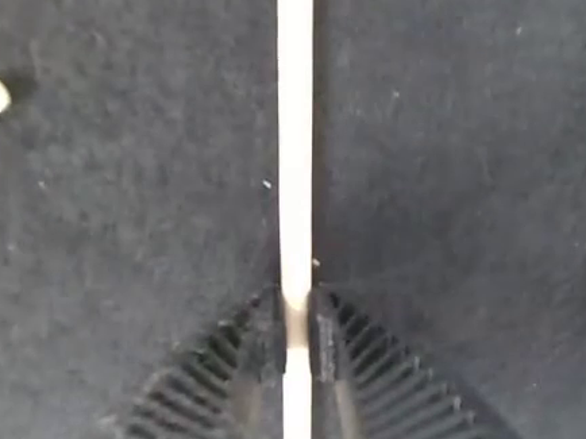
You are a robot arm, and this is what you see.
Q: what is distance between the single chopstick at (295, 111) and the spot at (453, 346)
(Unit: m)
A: Approximately 0.059 meters
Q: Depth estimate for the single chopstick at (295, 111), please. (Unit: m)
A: Approximately 0.112 meters
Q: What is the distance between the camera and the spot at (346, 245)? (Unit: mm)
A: Approximately 121 millimeters
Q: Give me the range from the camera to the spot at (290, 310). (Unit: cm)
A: Approximately 12.2 centimeters
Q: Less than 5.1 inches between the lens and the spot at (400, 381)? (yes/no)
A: Yes
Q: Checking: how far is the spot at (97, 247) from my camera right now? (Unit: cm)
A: Approximately 12.2 centimeters
